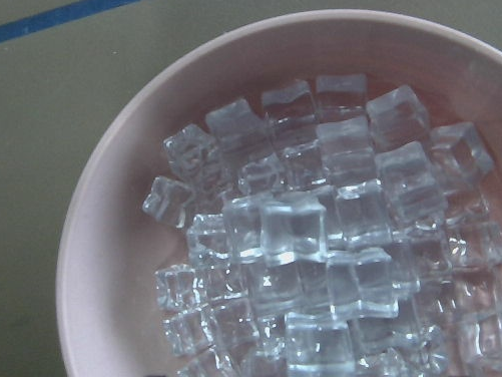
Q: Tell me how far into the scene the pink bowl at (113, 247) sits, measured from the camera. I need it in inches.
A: About 7.7 inches.
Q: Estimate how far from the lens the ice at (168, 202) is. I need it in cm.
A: About 21.4 centimetres.
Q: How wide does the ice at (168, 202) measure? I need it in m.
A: About 0.021 metres.
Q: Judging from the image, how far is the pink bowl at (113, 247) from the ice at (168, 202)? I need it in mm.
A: About 31 millimetres.
